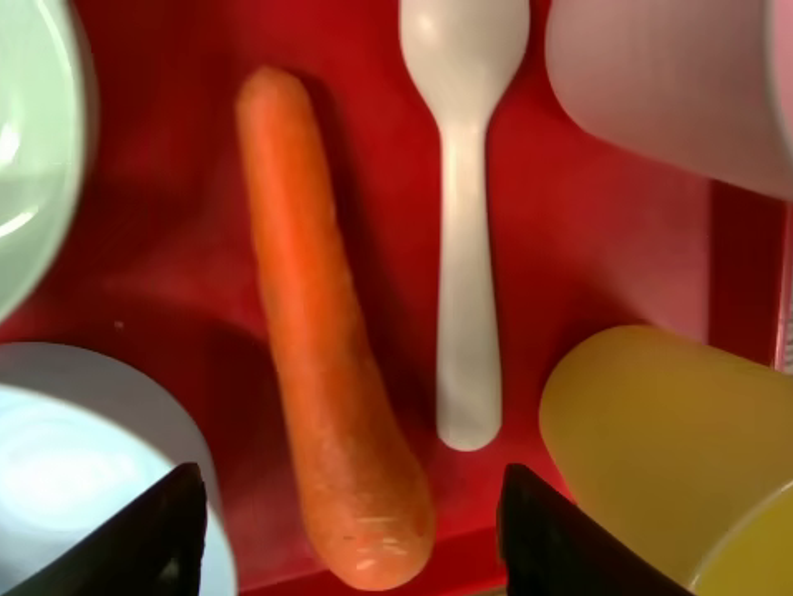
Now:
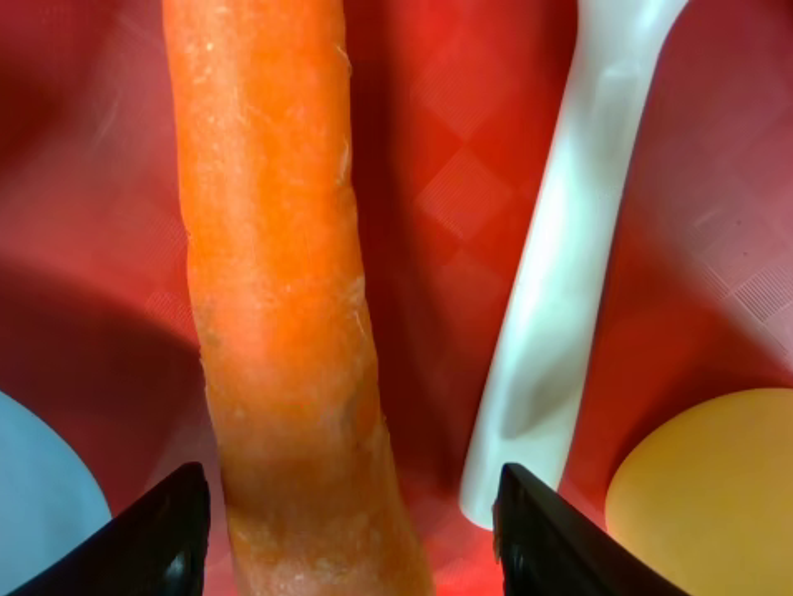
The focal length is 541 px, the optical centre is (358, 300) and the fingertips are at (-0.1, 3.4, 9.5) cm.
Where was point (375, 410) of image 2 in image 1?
[367, 348]
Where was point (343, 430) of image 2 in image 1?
[349, 354]
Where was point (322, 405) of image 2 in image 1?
[335, 339]
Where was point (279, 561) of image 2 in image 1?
[323, 441]
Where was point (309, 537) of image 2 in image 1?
[337, 422]
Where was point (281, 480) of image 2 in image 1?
[318, 384]
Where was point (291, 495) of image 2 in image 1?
[325, 393]
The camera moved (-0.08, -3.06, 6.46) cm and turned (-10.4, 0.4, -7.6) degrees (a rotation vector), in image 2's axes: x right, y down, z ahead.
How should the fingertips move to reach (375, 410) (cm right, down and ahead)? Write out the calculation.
Match in image 1: (367, 348)
Lens distortion: small
Corrected for the turn = (367, 348) rotated by (10.4, -0.4, 7.6) degrees = (363, 250)
Shift in y = 250 − 410 = -160 px
Pixels from centre = 250 − 300 = -50 px
Depth = (focal length × move down − pixels from centre × move ahead) / shift = (541 × (-3.06) − (-50) × 6.46) / (-160) = (-1655.46 − (-323)) / (-160) = -1332.46 / (-160) = 8.3 cm
Right of the camera = (x − centre x) × depth / focal length = (375 − 358) × 8.3 / 541 = 0.3 cm
Down from the camera = (y − centre y) × depth / focal length = (410 − 300) × 8.3 / 541 = 1.7 cm
From the fingertips = (right, down, depth) − fingertips = (0.3, 1.7, 8.3) − (-0.1, 3.4, 9.5) = (0.4, -1.7, -1.2) cm
Between the fingers? no
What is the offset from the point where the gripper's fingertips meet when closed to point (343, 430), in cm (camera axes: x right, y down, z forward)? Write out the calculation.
Match in image 1: (349, 354)
Lens distortion: small
Corrected for the turn = (349, 354) rotated by (10.4, -0.4, 7.6) degrees = (345, 254)
Shift in y = 254 − 430 = -176 px
Pixels from centre = 254 − 300 = -46 px
Depth = (focal length × move down − pixels from centre × move ahead) / shift = (541 × (-3.06) − (-46) × 6.46) / (-176) = (-1655.46 − (-297.16)) / (-176) = -1358.3 / (-176) = 7.7 cm
Right of the camera = (x − centre x) × depth / focal length = (343 − 358) × 7.7 / 541 = -0.2 cm
Down from the camera = (y − centre y) × depth / focal length = (430 − 300) × 7.7 / 541 = 1.9 cm
From the fingertips = (right, down, depth) − fingertips = (-0.2, 1.9, 7.7) − (-0.1, 3.4, 9.5) = (-0.1, -1.5, -1.8) cm
Between the fingers? no
